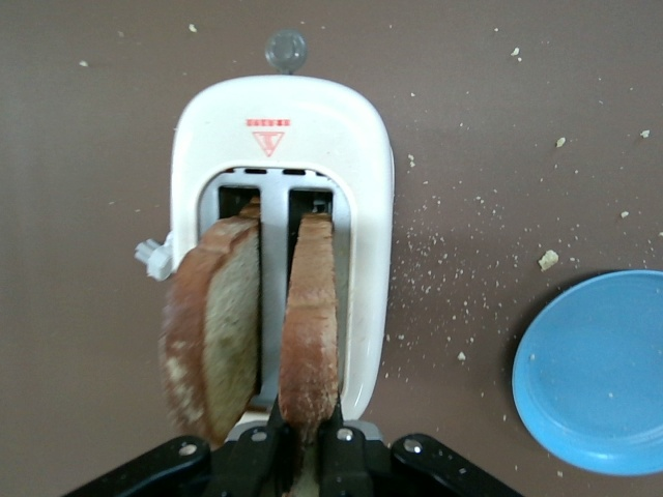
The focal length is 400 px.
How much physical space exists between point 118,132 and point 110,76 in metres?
0.052

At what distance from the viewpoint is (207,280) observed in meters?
0.173

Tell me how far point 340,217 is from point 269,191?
0.043m

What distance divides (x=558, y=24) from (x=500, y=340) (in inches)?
11.11

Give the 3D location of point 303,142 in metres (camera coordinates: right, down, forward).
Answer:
(-0.017, -0.059, 0.215)

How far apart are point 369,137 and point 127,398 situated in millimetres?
411

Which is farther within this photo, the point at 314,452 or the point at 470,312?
the point at 470,312

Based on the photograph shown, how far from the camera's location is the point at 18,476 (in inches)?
19.20

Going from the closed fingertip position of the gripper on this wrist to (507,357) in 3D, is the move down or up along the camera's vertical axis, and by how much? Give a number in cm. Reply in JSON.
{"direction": "down", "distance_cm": 4.0}

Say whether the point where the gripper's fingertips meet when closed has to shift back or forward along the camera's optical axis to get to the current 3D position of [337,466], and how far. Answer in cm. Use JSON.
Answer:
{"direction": "back", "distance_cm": 6.6}

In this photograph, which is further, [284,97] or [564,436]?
[564,436]

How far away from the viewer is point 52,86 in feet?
1.279

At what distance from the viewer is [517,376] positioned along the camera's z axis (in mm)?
371

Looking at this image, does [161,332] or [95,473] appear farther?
[95,473]

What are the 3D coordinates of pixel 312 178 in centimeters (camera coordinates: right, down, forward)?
(-1.2, -4.1, 22.2)

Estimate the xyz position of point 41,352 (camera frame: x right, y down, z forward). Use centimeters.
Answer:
(-33.1, 11.3, 45.0)

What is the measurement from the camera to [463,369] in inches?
15.64

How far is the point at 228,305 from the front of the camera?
0.639 feet

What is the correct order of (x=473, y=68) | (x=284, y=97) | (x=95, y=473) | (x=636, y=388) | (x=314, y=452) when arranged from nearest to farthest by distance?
1. (x=314, y=452)
2. (x=284, y=97)
3. (x=473, y=68)
4. (x=636, y=388)
5. (x=95, y=473)

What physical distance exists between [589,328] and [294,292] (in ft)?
1.103

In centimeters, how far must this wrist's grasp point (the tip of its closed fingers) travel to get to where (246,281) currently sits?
8.1

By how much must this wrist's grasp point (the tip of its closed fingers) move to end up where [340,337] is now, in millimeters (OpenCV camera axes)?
(13, -13, 71)

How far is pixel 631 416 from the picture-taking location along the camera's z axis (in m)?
0.381

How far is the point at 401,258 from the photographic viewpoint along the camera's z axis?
1.261ft

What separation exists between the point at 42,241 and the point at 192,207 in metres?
0.300

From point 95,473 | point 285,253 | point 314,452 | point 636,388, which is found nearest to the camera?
point 314,452

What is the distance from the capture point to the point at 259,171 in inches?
8.95
